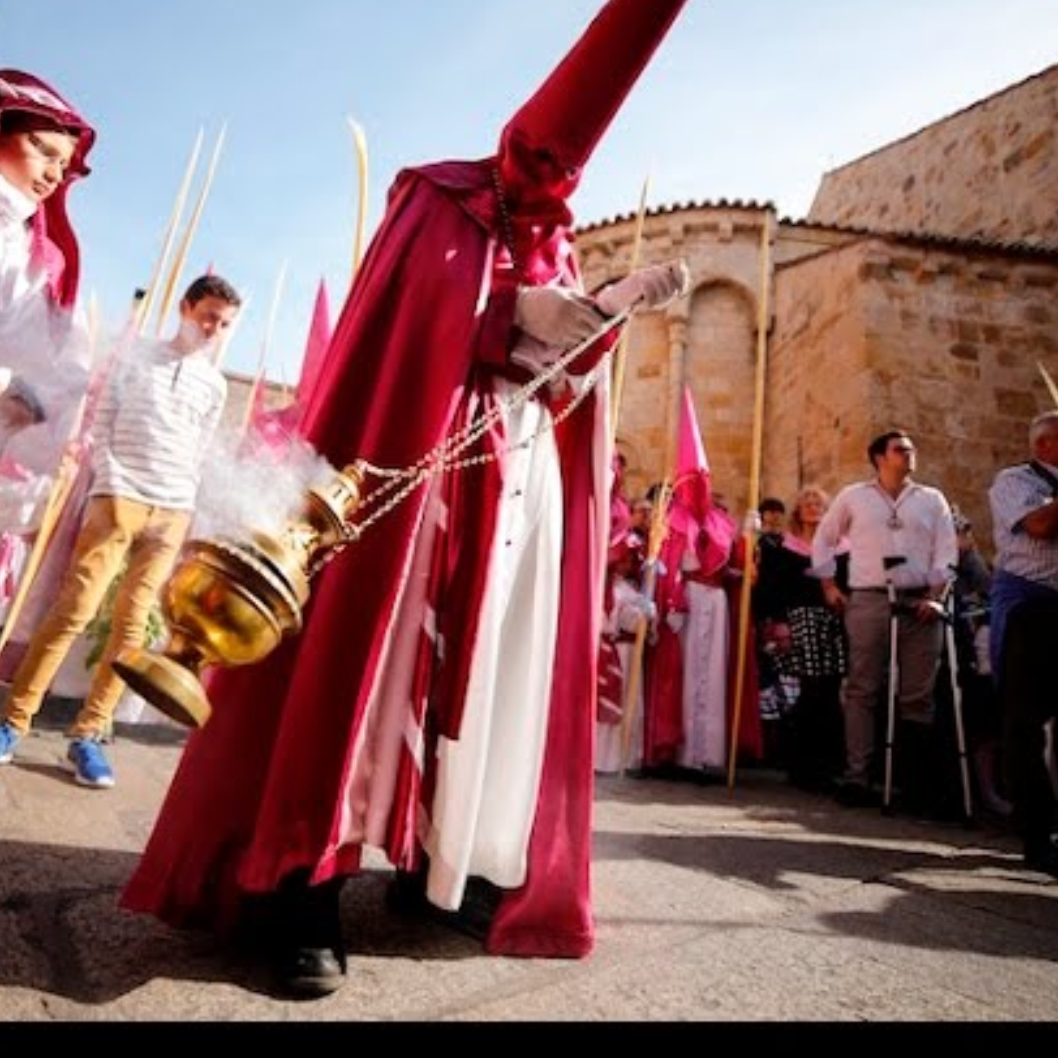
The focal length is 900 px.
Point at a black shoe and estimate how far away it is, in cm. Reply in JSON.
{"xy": [308, 936], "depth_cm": 147.0}
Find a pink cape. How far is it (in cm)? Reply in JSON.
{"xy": [350, 608], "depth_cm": 163.9}
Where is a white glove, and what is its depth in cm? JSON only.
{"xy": [556, 316], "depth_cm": 178.3}
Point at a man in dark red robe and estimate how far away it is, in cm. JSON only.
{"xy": [444, 569], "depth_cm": 178.1}
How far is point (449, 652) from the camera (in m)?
1.731
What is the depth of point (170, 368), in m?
3.620
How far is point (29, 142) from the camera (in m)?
2.014
